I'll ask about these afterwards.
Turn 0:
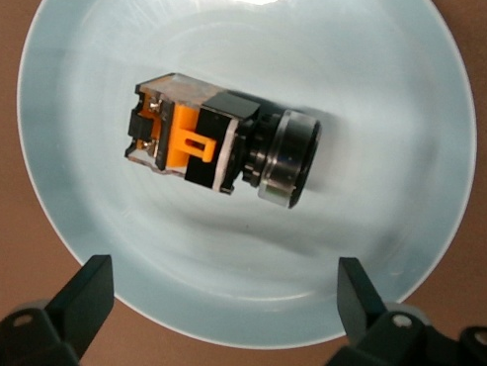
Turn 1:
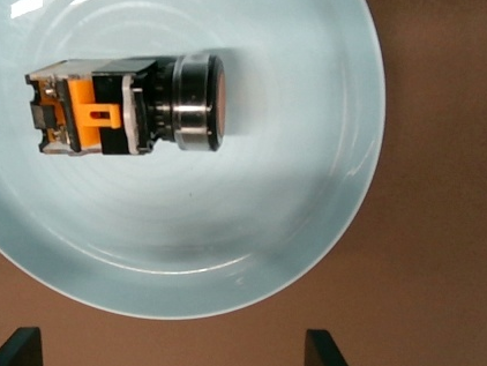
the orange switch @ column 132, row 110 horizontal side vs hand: Left.
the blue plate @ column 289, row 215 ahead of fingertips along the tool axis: 34 mm.
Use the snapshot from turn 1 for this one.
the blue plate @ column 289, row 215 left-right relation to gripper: Right.
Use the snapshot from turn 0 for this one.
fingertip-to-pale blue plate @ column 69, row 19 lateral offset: Left 64 mm.
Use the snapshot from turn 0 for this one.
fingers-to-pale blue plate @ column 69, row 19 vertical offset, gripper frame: Up 109 mm.
